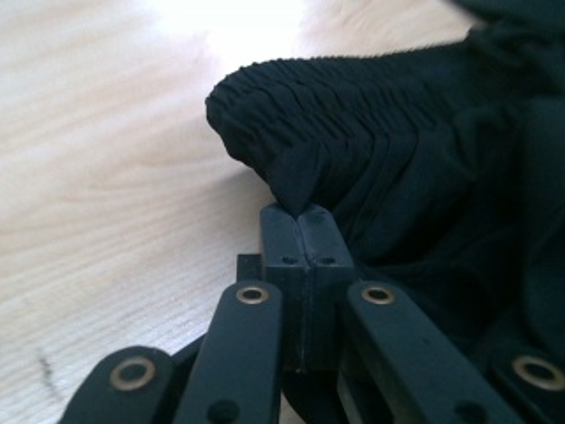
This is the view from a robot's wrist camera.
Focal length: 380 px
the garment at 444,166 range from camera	0.147 metres
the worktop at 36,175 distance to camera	0.159 metres
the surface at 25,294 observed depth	0.132 metres
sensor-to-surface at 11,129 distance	0.171 metres
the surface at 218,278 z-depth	0.143 metres
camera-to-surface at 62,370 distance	0.121 metres
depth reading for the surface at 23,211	0.149 metres
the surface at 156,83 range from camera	0.195 metres
